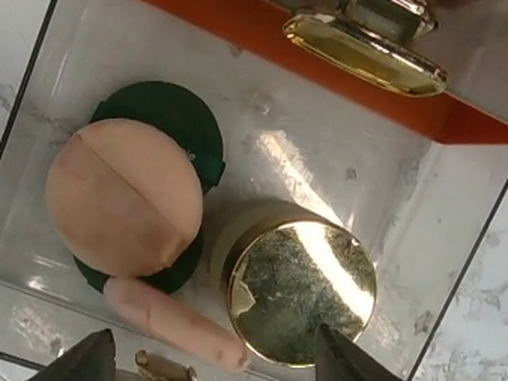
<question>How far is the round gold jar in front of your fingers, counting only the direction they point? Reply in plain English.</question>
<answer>The round gold jar is 52 mm ahead.</answer>
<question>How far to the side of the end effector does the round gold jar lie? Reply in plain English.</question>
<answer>Something like 28 mm to the right.</answer>
